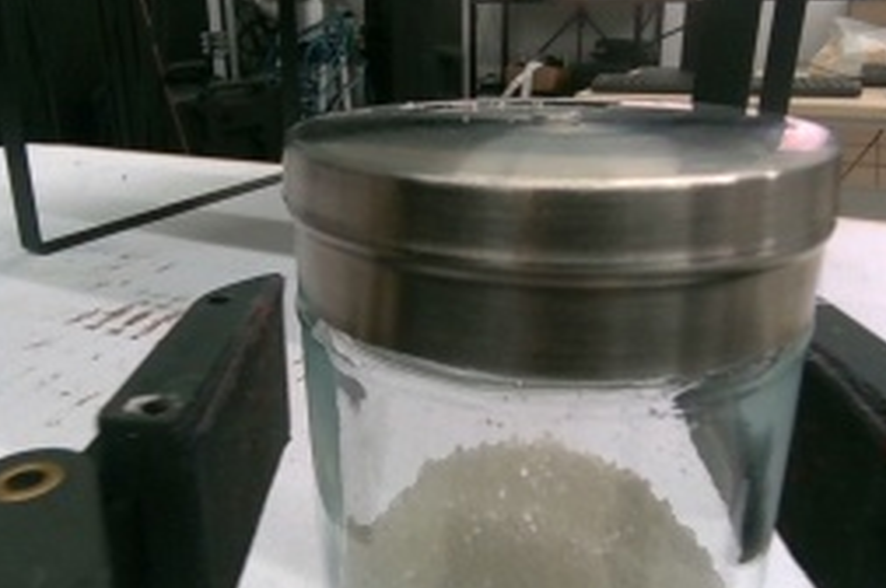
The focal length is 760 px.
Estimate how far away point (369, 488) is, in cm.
5.9
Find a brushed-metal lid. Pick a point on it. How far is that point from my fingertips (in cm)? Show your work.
Where the fingertips would meet: pixel (493, 344), depth ≈ 11.2 cm
Brushed-metal lid: pixel (576, 243), depth ≈ 4.3 cm
Ahead = object depth − fingertip depth = 4.3 − 11.2 = -6.9 cm
Right of the fingertips ≈ -0.1 cm
Down from the fingertips ≈ -1.1 cm
Distance = √(ahead² + right² + down²) = √((-6.9)² + (-0.1)² + (-1.1)²) = 7.0 cm
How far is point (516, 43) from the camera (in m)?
3.34
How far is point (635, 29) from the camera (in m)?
2.81
